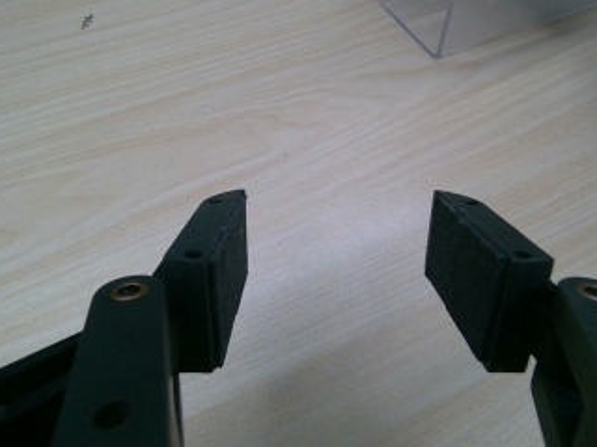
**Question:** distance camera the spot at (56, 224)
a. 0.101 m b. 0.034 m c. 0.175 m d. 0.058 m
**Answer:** c.

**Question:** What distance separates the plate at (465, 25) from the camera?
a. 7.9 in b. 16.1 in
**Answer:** a.

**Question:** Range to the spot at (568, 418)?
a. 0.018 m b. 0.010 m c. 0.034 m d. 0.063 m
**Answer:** d.

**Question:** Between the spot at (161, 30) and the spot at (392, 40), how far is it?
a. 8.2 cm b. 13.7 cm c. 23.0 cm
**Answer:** b.

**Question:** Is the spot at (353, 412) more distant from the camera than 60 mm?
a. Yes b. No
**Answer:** a.

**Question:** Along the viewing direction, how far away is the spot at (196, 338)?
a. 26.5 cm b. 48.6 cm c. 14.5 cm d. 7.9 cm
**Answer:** d.

